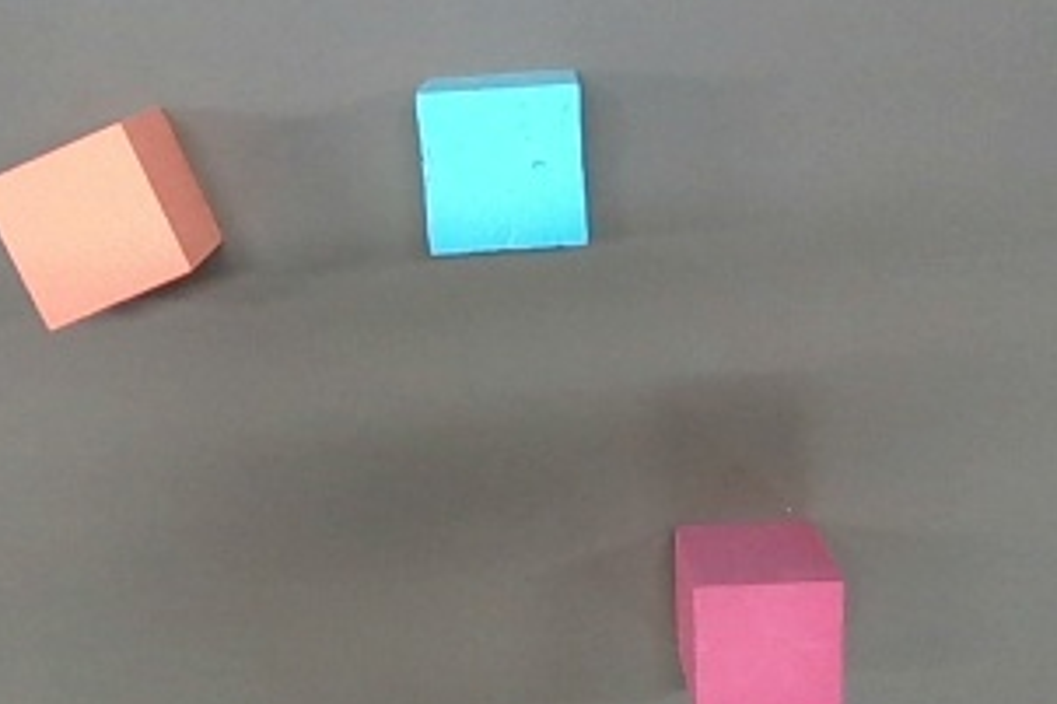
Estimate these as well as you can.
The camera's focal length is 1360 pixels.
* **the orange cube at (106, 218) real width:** 7.4 centimeters
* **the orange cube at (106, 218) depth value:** 49.3 centimeters
